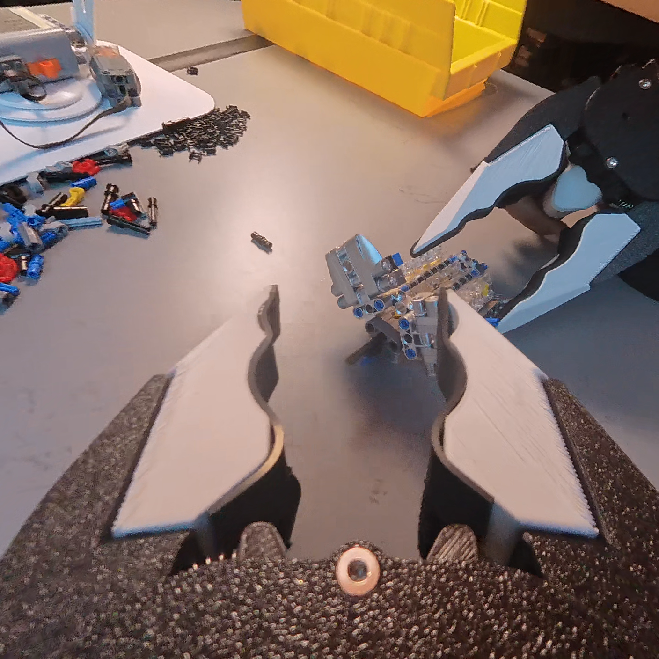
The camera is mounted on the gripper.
- Estimate depth: the spot at (x=120, y=293).
- approximately 22.1 cm
- whats closer to the camera the spot at (x=473, y=505) or the spot at (x=25, y=318)
- the spot at (x=473, y=505)
- Okay, the spot at (x=545, y=70) versus the spot at (x=303, y=38): which one's closer to the camera?
- the spot at (x=303, y=38)
- Camera-to-spot at (x=152, y=198) range?
- approximately 26.4 cm
